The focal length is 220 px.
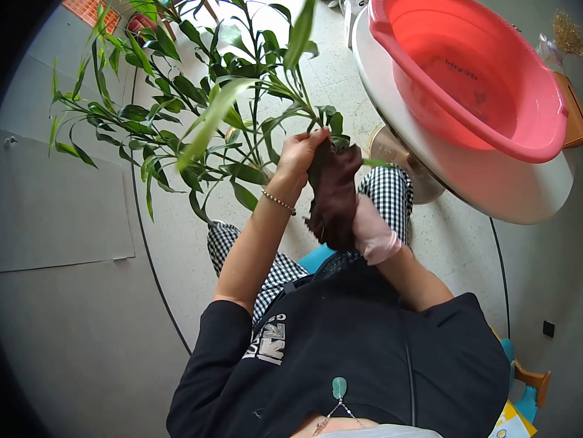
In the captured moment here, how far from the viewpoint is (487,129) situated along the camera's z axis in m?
0.141

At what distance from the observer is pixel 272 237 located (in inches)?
13.11

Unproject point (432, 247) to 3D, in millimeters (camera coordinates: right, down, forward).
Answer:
(699, 141, 952)

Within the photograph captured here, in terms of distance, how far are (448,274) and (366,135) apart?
845 millimetres

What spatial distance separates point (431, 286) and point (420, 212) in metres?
0.808

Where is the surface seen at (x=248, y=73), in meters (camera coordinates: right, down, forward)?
(-0.122, -0.364, 0.472)

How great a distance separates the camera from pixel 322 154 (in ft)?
1.130

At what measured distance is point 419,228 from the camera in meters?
0.963

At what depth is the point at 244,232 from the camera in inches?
12.94

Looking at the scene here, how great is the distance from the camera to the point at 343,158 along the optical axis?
35.6 cm

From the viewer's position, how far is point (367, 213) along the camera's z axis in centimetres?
30.3

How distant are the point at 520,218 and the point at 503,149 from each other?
0.267 m

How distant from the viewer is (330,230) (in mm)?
317

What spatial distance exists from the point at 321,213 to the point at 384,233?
95mm

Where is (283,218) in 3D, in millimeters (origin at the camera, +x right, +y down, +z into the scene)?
(-12, -1, 335)

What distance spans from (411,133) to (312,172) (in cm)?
17.1

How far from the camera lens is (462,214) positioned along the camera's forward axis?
918 mm
